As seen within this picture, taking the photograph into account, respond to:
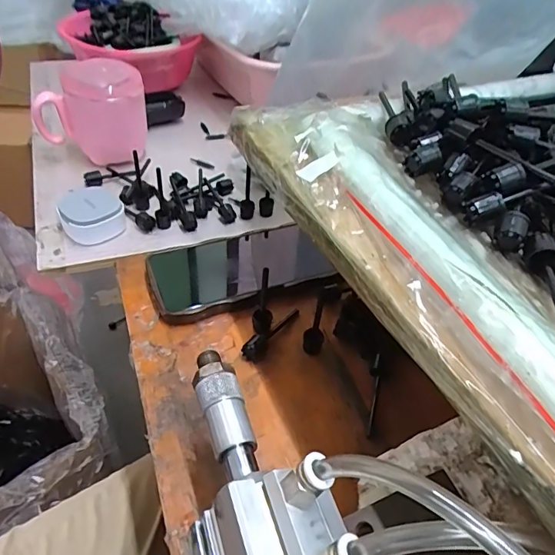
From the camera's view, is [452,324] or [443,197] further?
[443,197]

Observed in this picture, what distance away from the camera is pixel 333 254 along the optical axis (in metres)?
0.243

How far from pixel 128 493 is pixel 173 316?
0.619 ft

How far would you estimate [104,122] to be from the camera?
0.496 meters

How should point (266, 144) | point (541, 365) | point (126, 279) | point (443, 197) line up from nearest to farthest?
point (541, 365) < point (443, 197) < point (266, 144) < point (126, 279)

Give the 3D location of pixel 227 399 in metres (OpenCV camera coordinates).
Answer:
(-0.026, 0.063, 0.239)

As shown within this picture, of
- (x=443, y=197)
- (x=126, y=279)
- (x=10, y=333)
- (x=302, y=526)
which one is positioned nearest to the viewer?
(x=302, y=526)

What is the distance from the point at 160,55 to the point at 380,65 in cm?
30.1

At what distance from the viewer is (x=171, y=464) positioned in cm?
28.7

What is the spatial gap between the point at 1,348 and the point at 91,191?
0.437 meters

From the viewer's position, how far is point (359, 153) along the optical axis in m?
0.260

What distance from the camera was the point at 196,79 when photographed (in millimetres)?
679

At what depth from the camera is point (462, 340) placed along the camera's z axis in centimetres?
17.8

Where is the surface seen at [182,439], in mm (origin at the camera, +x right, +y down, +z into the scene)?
(-61, 105, 299)

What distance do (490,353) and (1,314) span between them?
0.733 m

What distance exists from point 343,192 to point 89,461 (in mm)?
484

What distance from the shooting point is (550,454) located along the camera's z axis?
5.86 inches

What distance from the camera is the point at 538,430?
153 mm

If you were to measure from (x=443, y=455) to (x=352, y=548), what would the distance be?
10.4 cm

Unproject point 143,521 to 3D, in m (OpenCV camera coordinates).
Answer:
(-0.118, 0.214, 0.406)

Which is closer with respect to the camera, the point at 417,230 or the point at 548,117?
the point at 417,230

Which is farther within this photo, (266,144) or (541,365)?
(266,144)

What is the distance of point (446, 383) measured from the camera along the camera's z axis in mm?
177
